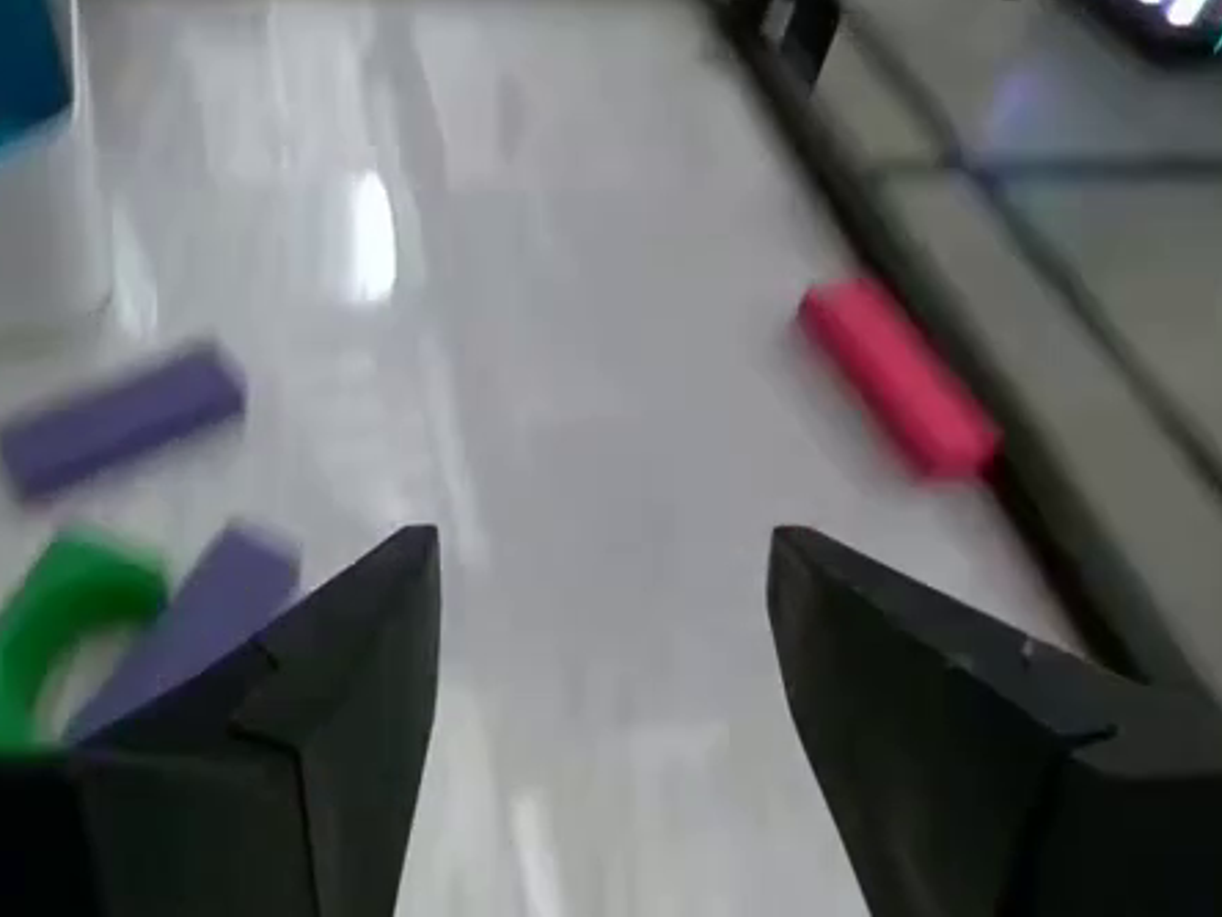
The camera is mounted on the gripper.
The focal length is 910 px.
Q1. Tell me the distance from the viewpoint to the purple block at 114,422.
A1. approximately 11.2 inches

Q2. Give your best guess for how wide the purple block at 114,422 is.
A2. approximately 1.0 inches

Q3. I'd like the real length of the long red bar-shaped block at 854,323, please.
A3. approximately 3.7 inches

